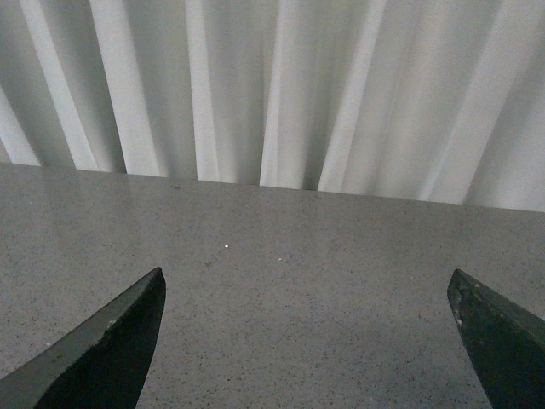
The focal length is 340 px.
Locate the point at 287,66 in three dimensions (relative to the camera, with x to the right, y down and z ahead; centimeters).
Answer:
(2.4, -22.8, 53.7)

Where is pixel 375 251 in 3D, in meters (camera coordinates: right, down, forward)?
(0.163, 0.066, 0.533)

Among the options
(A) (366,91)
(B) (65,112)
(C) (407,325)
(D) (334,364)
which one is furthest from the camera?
(B) (65,112)

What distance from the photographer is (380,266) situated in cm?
50.4

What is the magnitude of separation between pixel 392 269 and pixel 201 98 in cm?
42.4

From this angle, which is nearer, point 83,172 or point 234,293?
point 234,293

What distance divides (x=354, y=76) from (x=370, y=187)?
0.755 ft

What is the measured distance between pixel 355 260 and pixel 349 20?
0.366m

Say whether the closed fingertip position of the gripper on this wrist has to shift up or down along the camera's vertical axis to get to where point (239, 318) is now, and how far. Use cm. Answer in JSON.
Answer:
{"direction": "down", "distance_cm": 11.1}

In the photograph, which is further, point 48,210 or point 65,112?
point 65,112

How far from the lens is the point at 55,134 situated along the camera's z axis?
0.729 meters

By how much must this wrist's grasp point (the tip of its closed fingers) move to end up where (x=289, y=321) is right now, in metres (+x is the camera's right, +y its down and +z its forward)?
(0.012, 0.114, 0.310)

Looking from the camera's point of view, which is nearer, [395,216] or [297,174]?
[395,216]

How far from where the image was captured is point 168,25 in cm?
55.6

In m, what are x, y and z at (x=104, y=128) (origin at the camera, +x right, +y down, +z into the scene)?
(-0.345, -0.167, 0.693)

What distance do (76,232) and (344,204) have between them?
0.471 m

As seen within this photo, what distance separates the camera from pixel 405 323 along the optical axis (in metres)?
0.414

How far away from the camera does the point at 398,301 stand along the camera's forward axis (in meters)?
0.445

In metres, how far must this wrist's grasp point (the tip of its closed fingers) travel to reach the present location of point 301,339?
0.318

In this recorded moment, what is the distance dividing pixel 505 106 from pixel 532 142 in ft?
0.286

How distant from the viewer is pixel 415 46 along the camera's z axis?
52.3 cm

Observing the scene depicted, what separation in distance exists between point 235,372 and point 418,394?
0.613 feet

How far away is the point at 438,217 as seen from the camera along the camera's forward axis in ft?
2.040

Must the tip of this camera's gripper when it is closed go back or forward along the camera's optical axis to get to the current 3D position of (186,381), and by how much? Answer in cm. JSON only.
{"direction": "forward", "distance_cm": 24.3}

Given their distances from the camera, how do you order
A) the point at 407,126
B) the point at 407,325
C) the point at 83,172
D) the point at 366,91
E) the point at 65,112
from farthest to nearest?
the point at 83,172
the point at 65,112
the point at 407,126
the point at 366,91
the point at 407,325

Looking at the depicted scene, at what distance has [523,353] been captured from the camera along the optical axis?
74 mm

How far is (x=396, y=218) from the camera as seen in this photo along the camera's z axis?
615 millimetres
